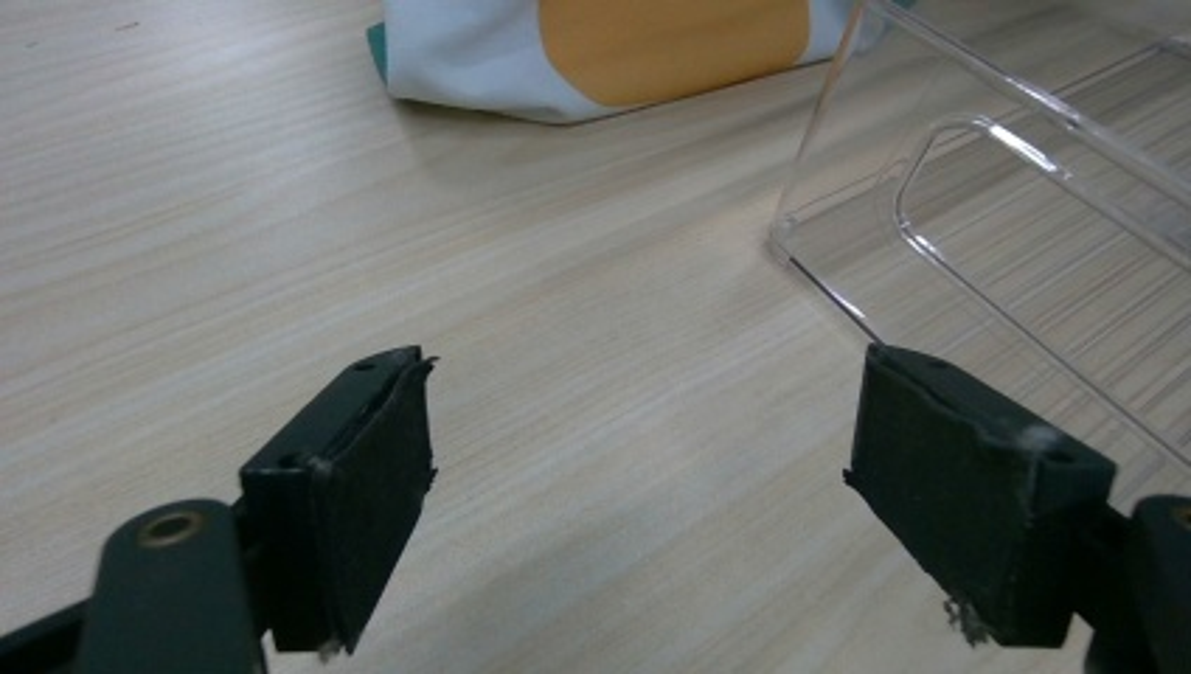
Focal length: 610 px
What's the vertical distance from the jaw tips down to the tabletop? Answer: 0.043 m.
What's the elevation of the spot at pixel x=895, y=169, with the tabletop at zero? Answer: 0.000 m.
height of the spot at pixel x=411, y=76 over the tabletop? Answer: 0.019 m.
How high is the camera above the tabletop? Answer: 0.138 m.
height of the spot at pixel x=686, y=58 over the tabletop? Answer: 0.018 m.
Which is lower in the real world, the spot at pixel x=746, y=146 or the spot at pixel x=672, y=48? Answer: The spot at pixel x=746, y=146.
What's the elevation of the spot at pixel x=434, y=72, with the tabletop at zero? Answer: 0.021 m.
